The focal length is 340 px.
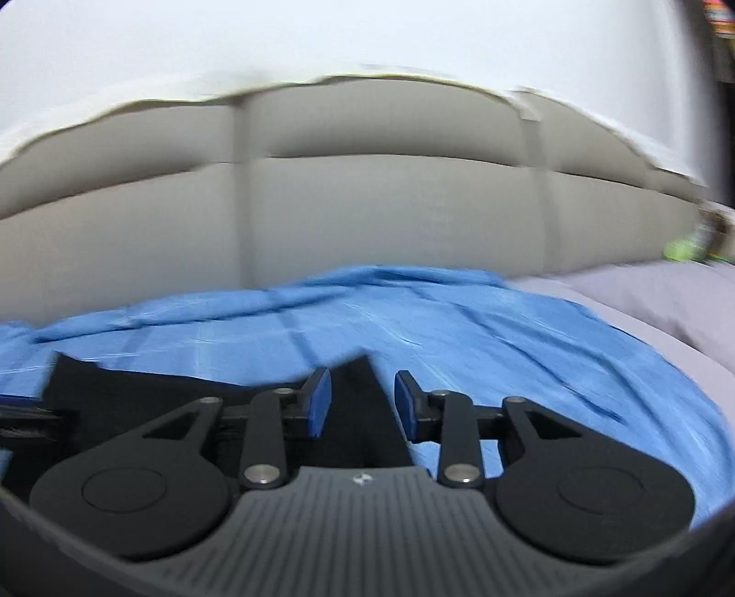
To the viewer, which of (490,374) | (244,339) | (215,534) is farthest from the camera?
(244,339)

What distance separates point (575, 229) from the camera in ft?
2.13

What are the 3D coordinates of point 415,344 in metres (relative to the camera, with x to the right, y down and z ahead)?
(0.048, 0.047, 0.337)

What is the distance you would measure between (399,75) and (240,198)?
351mm

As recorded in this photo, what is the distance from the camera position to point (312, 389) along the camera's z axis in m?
0.10

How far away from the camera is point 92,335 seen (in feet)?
1.18

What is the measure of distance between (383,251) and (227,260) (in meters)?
0.23

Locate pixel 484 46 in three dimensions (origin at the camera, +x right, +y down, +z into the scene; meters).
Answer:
(0.272, -0.580, 0.604)

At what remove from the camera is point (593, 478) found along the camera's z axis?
0.157 feet

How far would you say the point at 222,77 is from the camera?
46.6 centimetres

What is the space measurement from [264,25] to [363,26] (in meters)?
0.20

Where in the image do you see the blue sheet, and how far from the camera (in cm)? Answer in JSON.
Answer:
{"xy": [505, 349], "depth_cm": 31.9}

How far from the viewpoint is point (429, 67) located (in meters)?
0.58

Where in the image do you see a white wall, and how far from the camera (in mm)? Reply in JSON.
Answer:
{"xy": [322, 40], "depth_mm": 513}

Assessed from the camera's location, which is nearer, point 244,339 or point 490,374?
point 490,374

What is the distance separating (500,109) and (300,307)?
0.53 meters

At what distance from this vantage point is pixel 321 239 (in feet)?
1.60

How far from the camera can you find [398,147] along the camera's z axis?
530 mm

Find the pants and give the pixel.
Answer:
(138,394)

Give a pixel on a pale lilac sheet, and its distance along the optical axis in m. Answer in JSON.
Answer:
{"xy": [643, 303], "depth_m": 0.492}

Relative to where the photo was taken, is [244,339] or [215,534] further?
[244,339]
